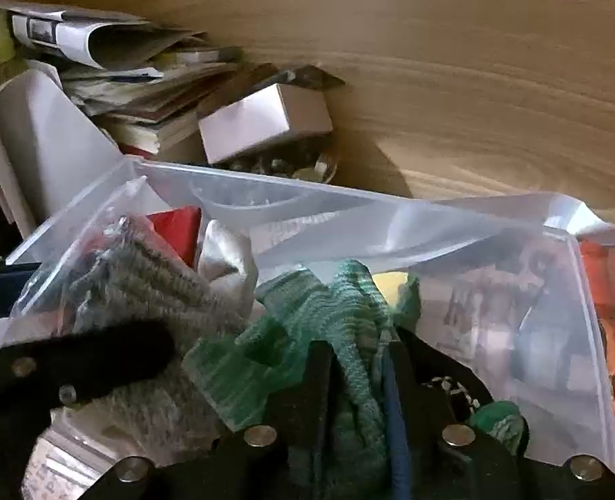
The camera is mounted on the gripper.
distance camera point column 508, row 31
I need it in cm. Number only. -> 22.0
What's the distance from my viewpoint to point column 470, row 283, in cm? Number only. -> 24.9
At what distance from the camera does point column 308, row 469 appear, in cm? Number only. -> 7.2
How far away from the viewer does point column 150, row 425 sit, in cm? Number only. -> 11.5
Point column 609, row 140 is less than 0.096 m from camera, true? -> No.
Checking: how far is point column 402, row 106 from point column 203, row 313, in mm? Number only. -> 226
